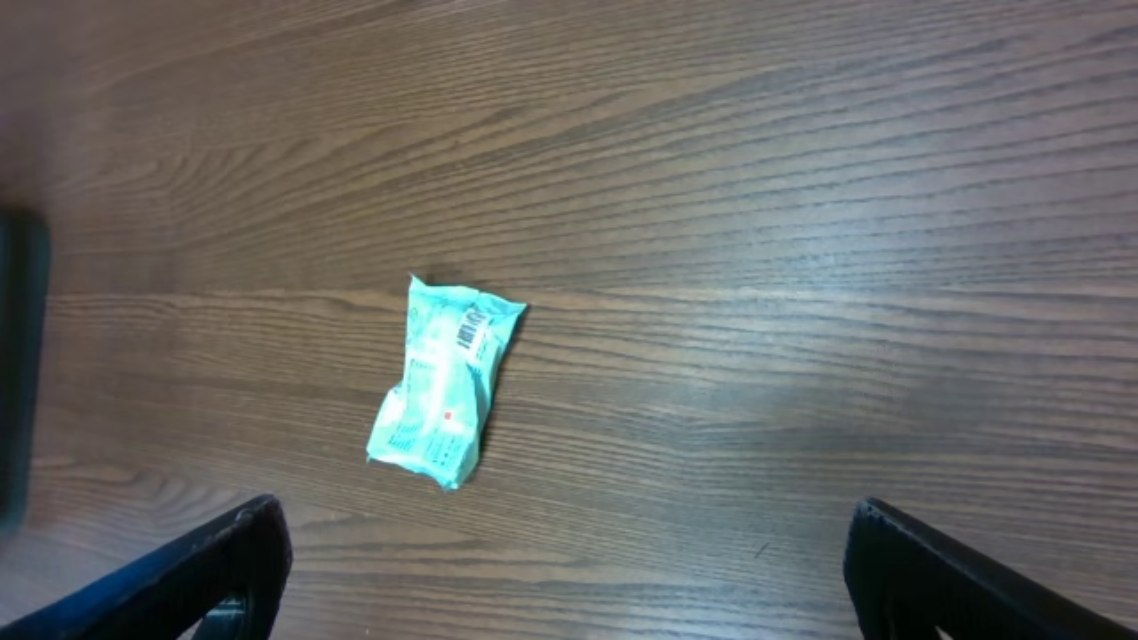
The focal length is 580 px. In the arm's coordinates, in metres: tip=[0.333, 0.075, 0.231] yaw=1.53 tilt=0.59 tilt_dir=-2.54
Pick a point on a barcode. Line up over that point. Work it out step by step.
Barcode: at (472, 320)
Spot straight below the gripper: (728, 394)
Error right in the picture ≈ -0.157 m
Error up in the picture ≈ 0.041 m
Picture right, in the arm's axes = (cos(yaw), sin(yaw)) = (cos(1.53), sin(1.53)) = (0.041, 0.999)
Picture up, in the arm's axes = (-sin(yaw), cos(yaw)) = (-0.999, 0.041)
Move = error right × picture right + error up × picture up = -0.157 × (0.041, 0.999) + 0.041 × (-0.999, 0.041) = (-0.047, -0.155) m
New position = tip + move = (0.333, 0.075) + (-0.047, -0.155) = (0.286, -0.080) m
Length of the move = √((-0.047)² + (-0.155)²) = 0.162 m
Lined up to begin with (within 0.02 m)? 0.162 ≥ 0.02, so no
